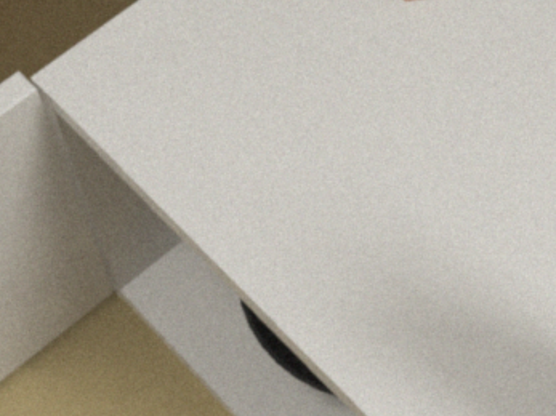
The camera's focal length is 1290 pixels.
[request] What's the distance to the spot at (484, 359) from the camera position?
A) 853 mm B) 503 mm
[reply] B)
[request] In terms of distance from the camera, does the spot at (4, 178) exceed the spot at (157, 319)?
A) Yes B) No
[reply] B)
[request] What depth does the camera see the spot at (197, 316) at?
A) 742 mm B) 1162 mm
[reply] A)
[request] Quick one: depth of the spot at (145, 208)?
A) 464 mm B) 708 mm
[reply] B)
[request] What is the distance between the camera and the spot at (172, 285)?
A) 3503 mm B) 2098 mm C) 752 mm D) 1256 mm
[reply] C)
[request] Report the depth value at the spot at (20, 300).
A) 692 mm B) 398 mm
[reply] A)
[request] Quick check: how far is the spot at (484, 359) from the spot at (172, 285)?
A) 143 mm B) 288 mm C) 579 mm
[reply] B)
